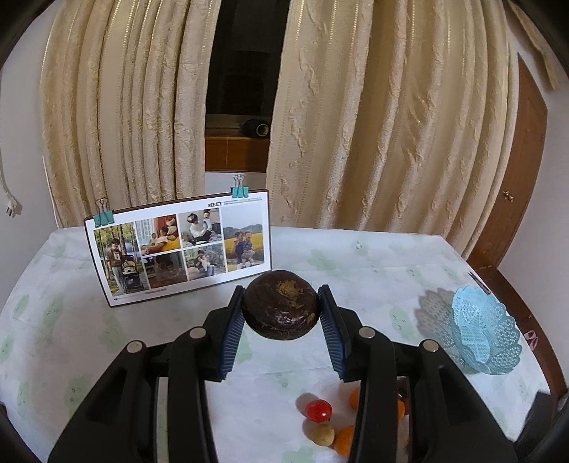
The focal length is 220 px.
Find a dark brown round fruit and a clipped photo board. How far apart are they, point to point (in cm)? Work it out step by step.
Dark brown round fruit: pixel (281, 307), depth: about 10.1 cm
Clipped photo board: pixel (170, 248), depth: about 29.4 cm
Gap across the image: about 16.5 cm
Depth gap = 29.4 - 10.1 = 19.3 cm
Straight-line distance = sqrt(gap across the image^2 + depth gap^2) = sqrt(16.5^2 + 19.3^2) = 25.4 cm
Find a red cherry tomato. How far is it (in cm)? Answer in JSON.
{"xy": [319, 410], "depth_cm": 17.8}
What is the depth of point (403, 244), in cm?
52.9
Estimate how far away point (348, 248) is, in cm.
48.3
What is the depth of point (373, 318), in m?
0.32
